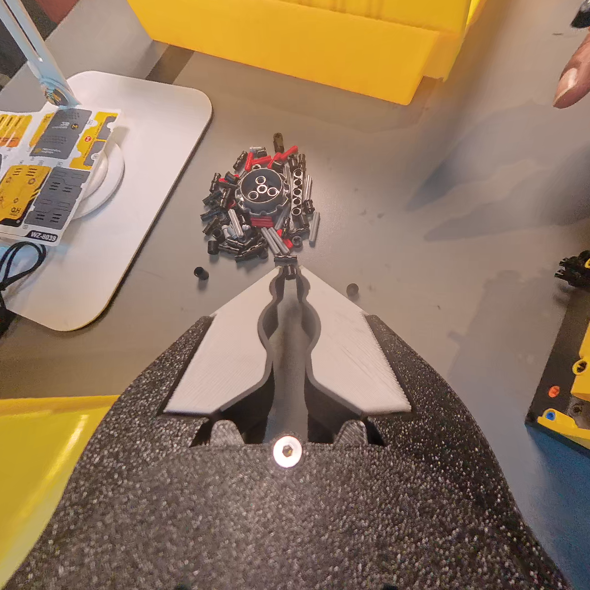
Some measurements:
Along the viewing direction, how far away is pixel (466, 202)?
17.2 centimeters.

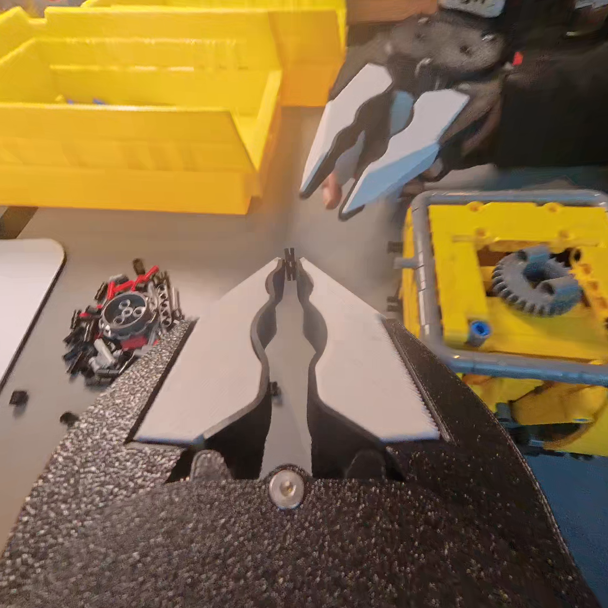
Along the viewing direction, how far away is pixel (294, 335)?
22.6 centimeters.

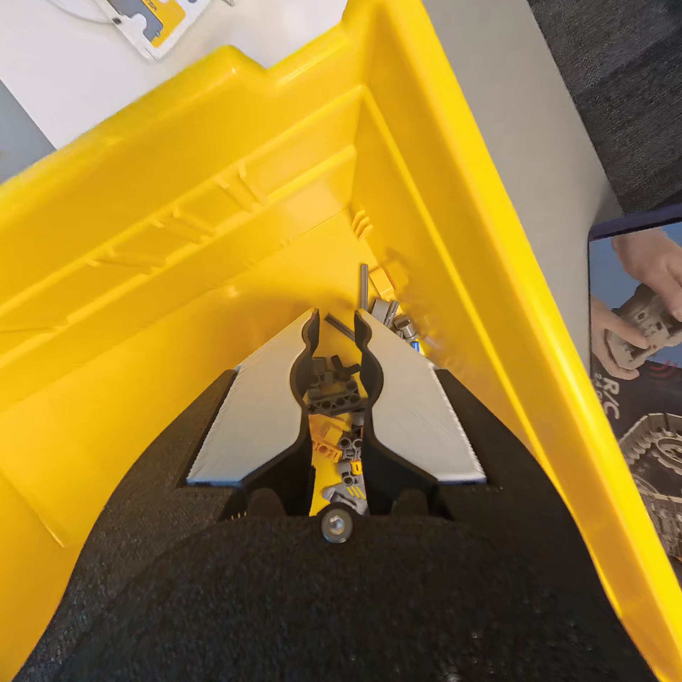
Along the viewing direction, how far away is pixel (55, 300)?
9.7 centimeters.

